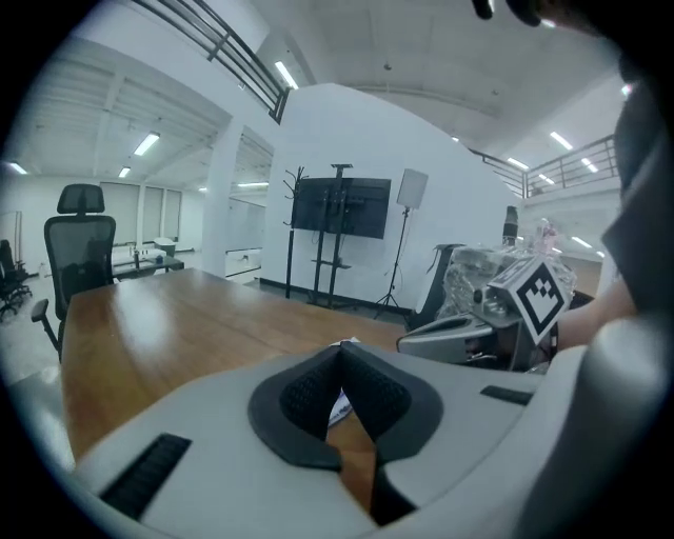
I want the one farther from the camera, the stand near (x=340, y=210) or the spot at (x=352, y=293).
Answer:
The spot at (x=352, y=293)
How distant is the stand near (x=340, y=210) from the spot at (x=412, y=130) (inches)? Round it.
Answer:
Roughly 68 in
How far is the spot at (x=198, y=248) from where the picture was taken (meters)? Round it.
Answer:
Roughly 4.81 m
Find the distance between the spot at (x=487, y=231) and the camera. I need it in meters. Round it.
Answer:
Roughly 1.79 m
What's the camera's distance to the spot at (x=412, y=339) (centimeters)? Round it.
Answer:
Roughly 16 cm
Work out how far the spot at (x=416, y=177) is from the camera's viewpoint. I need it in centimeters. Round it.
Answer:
Roughly 146 cm
